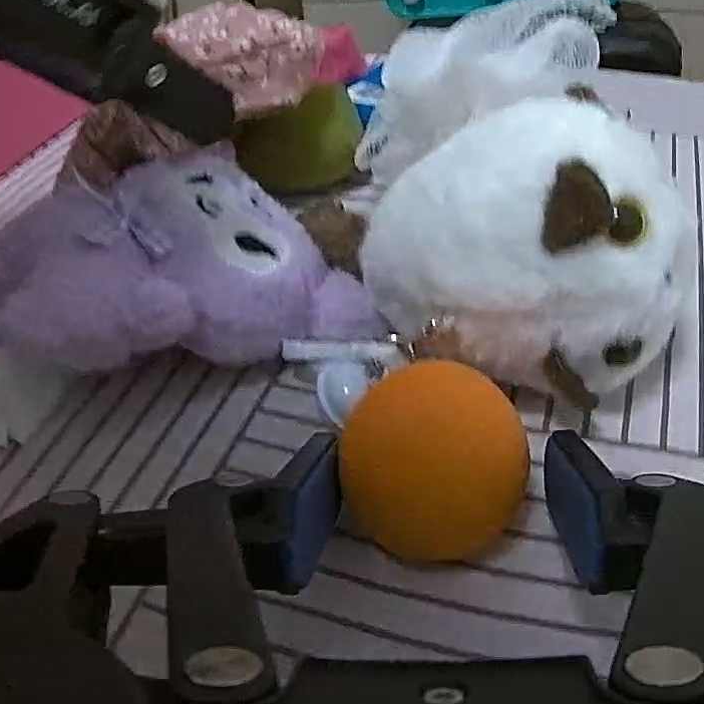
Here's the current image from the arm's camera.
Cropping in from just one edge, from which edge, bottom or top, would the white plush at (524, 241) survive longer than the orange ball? Bottom.
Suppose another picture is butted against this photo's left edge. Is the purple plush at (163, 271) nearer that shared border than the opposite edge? Yes.
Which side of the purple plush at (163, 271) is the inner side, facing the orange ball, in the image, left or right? Right.
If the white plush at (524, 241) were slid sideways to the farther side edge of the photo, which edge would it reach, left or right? Left.
